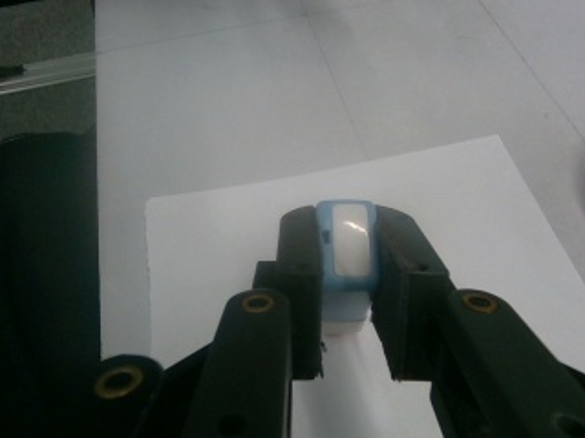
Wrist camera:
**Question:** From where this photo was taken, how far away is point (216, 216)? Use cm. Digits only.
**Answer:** 15.3

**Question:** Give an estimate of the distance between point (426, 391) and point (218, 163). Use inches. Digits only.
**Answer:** 4.5

